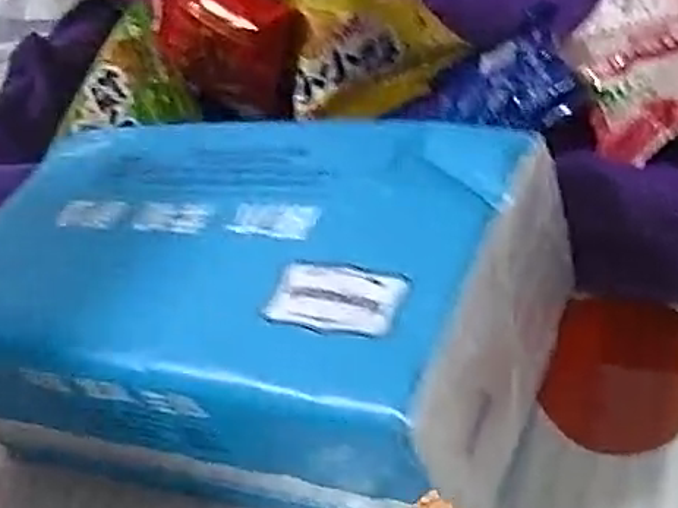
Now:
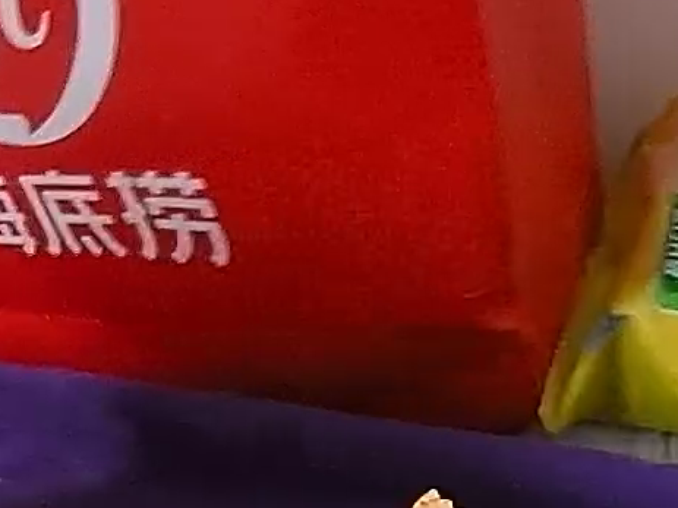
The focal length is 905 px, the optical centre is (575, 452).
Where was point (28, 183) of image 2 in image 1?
out of view
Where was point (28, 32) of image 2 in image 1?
out of view
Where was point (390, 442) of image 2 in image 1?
out of view
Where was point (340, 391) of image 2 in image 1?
out of view
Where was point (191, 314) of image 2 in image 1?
out of view
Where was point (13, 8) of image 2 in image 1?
out of view
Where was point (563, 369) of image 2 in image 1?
out of view
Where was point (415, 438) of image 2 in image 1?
out of view
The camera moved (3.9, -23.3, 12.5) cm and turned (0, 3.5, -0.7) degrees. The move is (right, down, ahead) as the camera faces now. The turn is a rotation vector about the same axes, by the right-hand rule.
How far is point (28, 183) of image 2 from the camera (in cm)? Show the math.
In image 1: out of view, so can't triangulate
Depth by eye ≈ 17.9 cm
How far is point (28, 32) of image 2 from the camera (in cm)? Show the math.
In image 1: out of view, so can't triangulate
Depth by eye ≈ 14.2 cm
